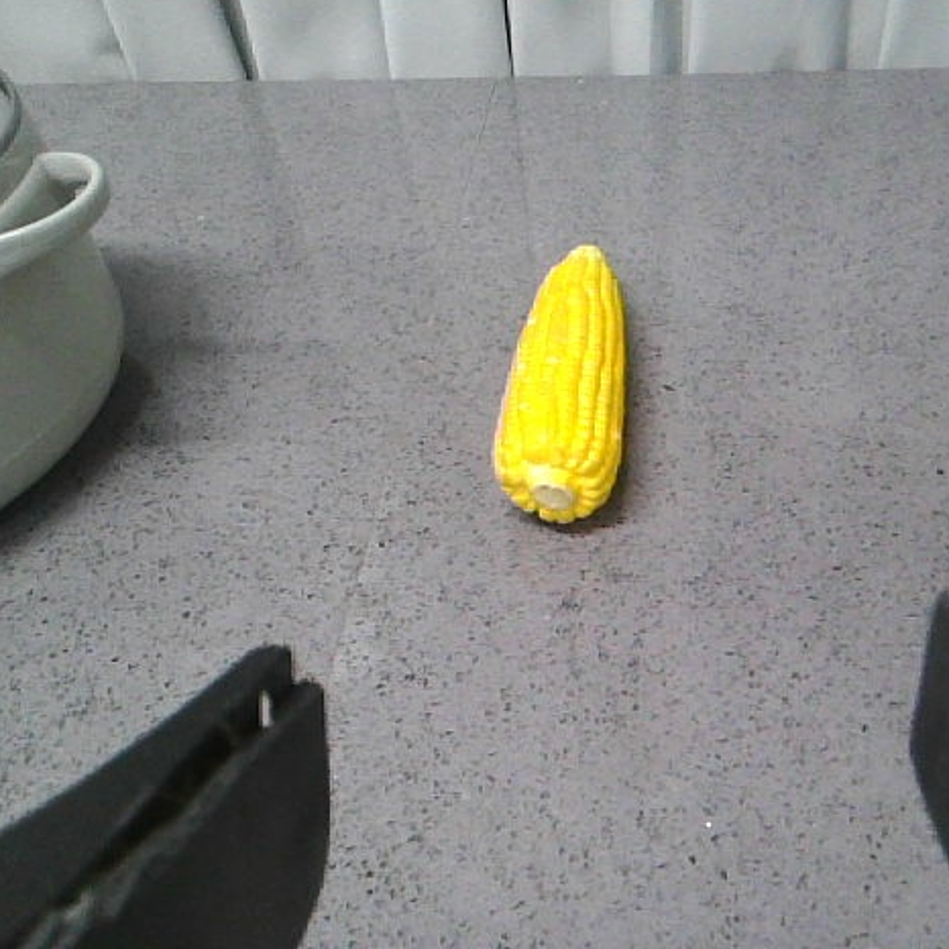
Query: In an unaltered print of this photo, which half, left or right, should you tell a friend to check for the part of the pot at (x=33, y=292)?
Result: left
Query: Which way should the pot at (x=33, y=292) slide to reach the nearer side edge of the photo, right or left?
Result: left
